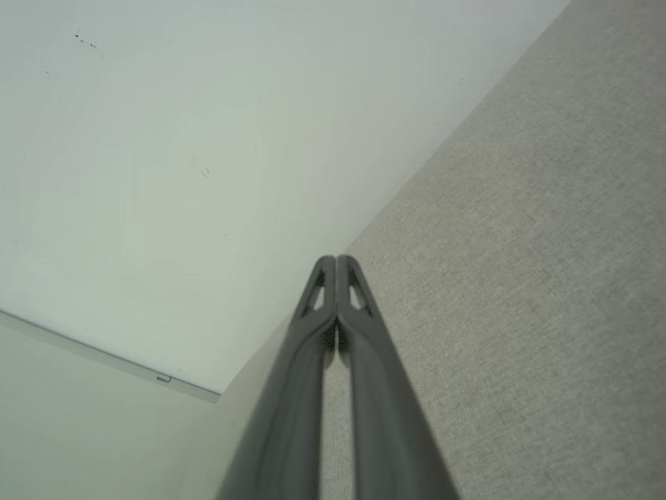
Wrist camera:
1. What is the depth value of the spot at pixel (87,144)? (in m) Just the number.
0.615
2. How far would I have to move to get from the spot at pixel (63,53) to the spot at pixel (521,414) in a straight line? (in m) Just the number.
0.762
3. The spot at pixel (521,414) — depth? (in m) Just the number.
0.171
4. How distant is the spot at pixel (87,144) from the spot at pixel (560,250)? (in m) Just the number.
0.745
